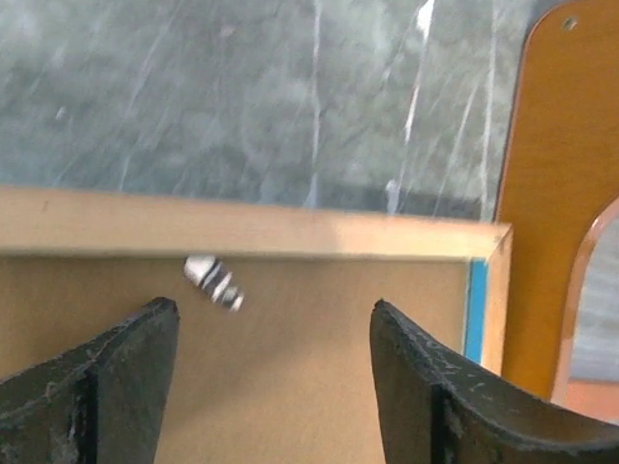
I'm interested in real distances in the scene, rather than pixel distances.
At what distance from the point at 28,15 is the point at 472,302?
0.188m

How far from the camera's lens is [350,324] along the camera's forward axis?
0.675 feet

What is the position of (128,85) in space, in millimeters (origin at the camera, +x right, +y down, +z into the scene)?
(-51, -41, 152)

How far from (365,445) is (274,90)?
0.139 meters

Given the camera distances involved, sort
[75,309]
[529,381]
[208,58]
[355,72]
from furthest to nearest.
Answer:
[529,381], [355,72], [208,58], [75,309]

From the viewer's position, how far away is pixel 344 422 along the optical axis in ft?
0.679

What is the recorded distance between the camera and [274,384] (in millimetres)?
186

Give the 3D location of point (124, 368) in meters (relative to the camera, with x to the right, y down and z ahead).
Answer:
(-0.035, 0.026, 0.102)

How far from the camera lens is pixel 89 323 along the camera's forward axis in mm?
147

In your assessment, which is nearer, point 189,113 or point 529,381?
point 189,113

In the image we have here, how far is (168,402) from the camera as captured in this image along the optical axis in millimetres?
163

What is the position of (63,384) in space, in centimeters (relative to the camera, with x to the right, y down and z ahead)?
(-3.8, 2.4, 8.3)

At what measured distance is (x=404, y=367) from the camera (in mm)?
100

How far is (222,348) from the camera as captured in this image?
0.173 m

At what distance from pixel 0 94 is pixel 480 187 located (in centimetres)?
19.4

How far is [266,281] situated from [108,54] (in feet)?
0.275

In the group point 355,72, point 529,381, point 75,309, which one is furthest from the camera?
point 529,381

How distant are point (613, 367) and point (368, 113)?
240mm

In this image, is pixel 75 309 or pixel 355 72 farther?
pixel 355 72

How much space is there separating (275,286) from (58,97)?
88 mm

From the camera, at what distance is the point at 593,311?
1.023ft

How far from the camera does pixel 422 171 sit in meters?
0.226

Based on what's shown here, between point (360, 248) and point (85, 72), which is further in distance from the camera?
point (360, 248)
